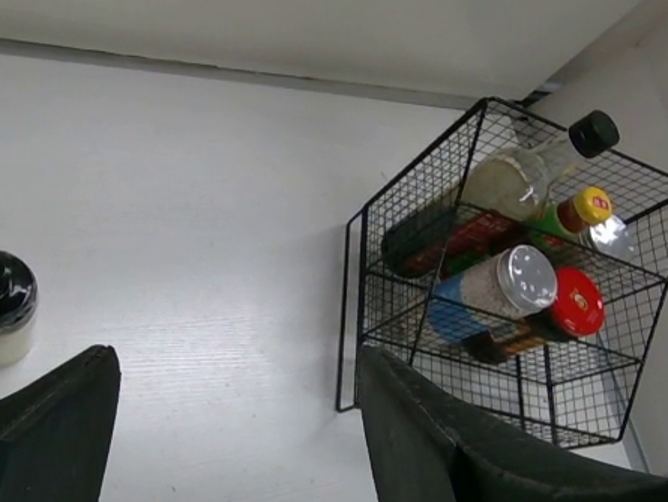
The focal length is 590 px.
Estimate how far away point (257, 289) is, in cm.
60.7
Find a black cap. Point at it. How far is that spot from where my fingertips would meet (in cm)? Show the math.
Where the fingertips would meet: at (237, 356), depth ≈ 14.9 cm
Black cap: at (595, 134), depth ≈ 43.1 cm
Ahead = object depth - fingertip depth = 43.1 - 14.9 = 28.2 cm
Right of the fingertips ≈ 25.3 cm
Down from the fingertips ≈ -13.3 cm
Total distance = √(ahead² + right² + down²) = √(28.2² + 25.3² + (-13.3)²) = 40.2 cm
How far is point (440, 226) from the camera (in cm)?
55.4
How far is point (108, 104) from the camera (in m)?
0.62
